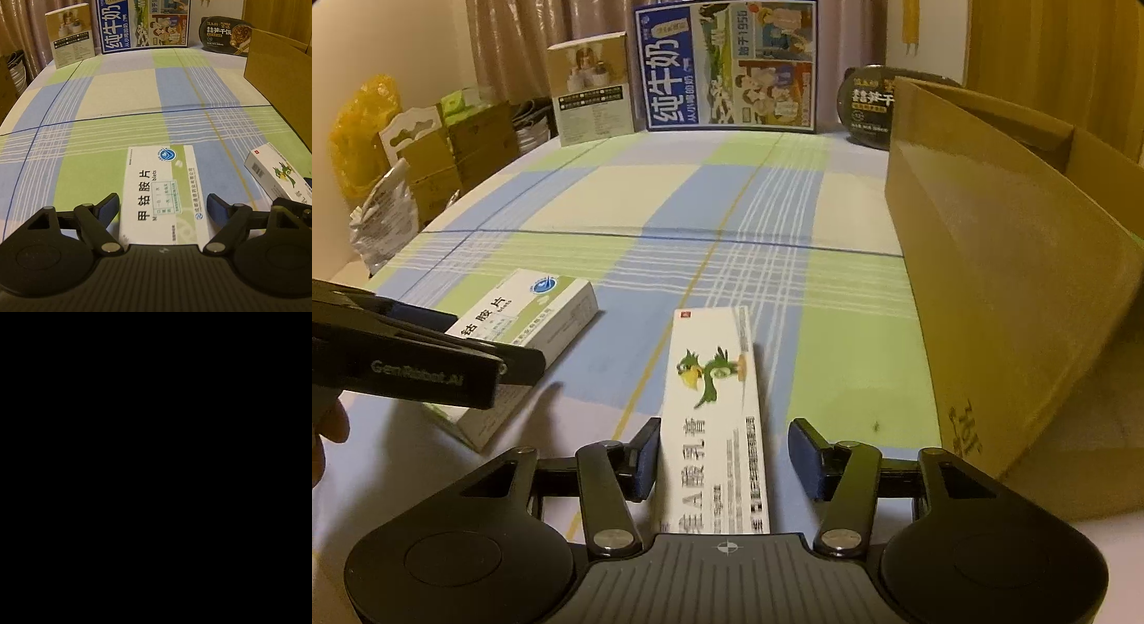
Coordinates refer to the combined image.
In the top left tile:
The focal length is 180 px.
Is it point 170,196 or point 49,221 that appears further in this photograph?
point 170,196

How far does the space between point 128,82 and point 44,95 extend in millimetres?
198

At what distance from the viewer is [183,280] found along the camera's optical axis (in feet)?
0.149

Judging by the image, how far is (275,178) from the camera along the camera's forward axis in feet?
0.514

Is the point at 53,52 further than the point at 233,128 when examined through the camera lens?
Yes

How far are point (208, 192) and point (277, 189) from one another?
7.7cm

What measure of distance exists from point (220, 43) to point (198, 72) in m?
0.214

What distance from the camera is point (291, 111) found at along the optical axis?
0.788 feet

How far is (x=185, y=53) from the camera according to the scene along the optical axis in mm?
472

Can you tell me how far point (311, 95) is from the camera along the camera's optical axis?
0.604 feet

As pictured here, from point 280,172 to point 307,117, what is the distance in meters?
0.138

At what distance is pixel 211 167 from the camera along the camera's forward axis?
0.668ft

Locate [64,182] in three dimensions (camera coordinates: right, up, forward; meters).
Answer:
(-0.110, -0.032, 0.194)

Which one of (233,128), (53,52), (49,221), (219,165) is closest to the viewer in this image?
(49,221)

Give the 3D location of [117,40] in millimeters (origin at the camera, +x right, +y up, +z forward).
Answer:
(-124, 352, 459)

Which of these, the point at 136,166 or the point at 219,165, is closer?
the point at 136,166

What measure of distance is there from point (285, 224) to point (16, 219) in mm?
254

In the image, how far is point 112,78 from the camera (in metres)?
0.366

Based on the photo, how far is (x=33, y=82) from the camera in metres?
0.398

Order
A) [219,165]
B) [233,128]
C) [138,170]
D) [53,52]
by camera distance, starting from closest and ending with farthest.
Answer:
[138,170] → [219,165] → [233,128] → [53,52]

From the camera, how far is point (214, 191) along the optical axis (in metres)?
0.182

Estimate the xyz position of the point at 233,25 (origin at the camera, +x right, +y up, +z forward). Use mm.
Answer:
(241, 416, 420)
